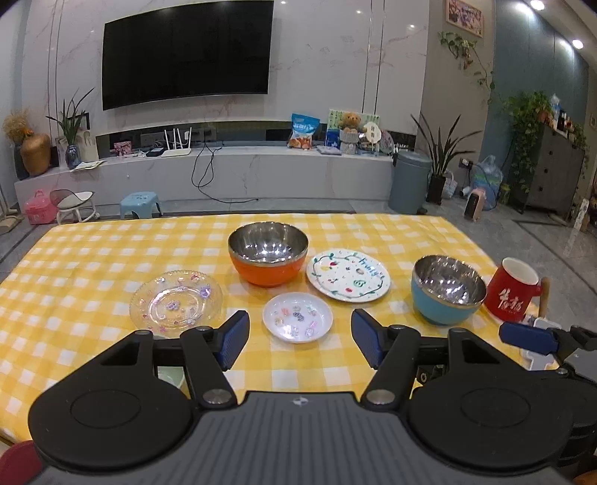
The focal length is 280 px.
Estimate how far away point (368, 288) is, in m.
0.44
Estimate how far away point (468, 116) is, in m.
1.82
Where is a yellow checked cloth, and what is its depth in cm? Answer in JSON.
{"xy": [65, 299], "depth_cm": 35.4}
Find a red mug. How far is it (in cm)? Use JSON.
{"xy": [515, 283], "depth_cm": 34.4}
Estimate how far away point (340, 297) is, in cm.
41.2
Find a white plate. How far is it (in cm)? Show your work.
Position in the image: (295, 317)
Edges: (262, 317), (332, 317)
Span in pixels = 332 - 262 = 70 px
Actual span ≈ 9.6 cm
Depth = focal length * actual span / span in pixels = 280 * 9.6 / 70 = 38.4 cm
